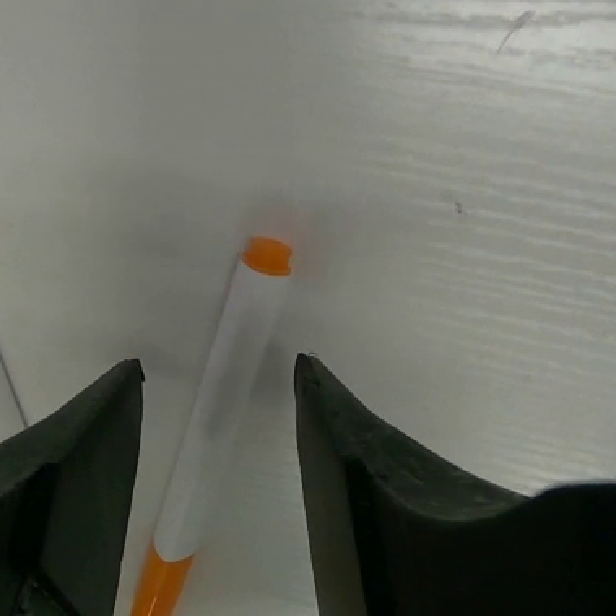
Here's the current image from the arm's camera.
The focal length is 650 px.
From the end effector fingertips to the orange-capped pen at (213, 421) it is 0.031 meters.
